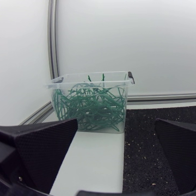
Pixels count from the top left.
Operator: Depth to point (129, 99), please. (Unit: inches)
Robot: Looks like 23.3 in.
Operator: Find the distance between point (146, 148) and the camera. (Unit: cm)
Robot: It's roughly 28.4 cm from the lens.
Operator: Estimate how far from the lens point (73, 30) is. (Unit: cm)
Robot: Depth: 57.5 cm.
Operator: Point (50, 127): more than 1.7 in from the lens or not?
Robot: yep
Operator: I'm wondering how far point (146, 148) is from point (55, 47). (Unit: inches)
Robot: Just about 23.9 in.
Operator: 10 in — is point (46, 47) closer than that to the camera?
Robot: nope
